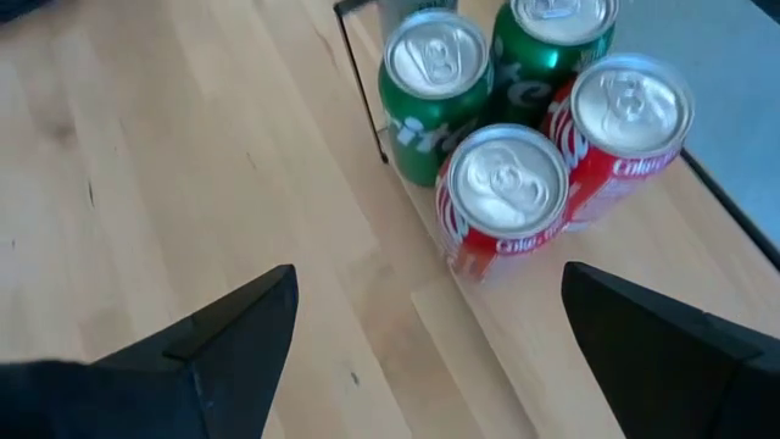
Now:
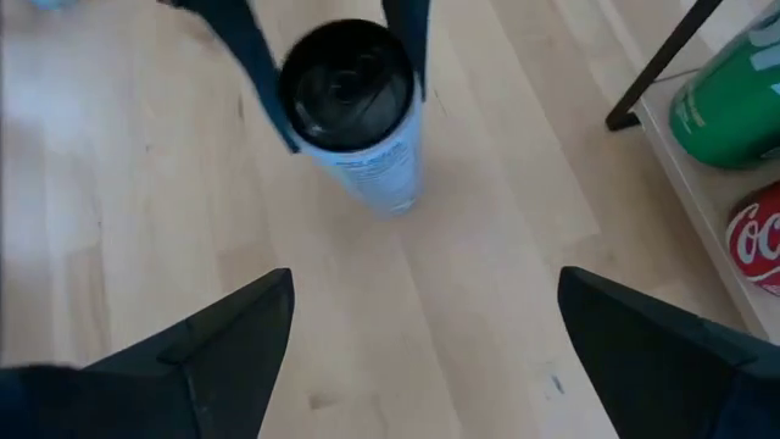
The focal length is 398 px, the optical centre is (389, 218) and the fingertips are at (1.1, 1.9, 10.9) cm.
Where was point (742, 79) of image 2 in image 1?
[399, 147]
